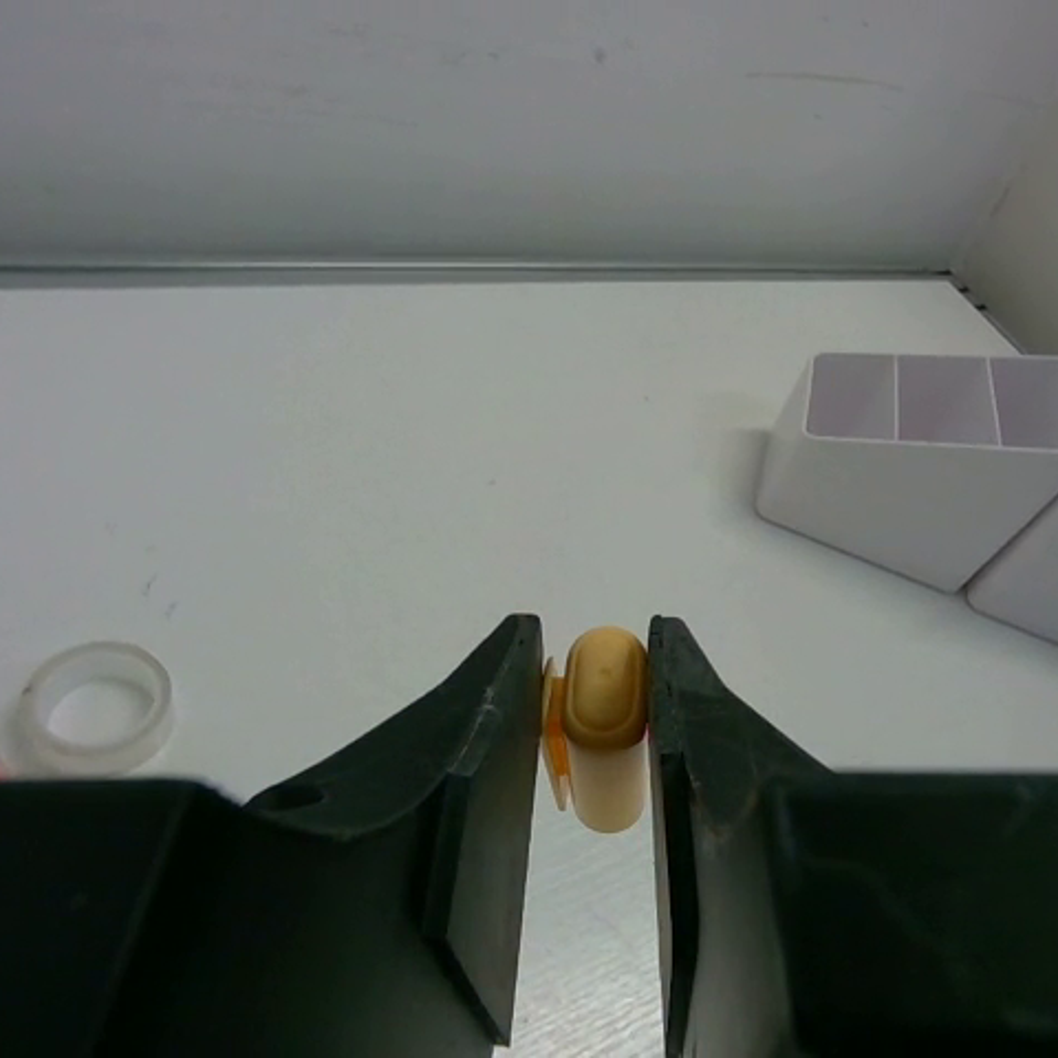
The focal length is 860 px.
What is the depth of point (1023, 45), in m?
0.751
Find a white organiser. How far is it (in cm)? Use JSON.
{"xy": [911, 463], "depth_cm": 47.9}
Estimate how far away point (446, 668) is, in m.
0.398
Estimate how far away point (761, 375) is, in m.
0.638
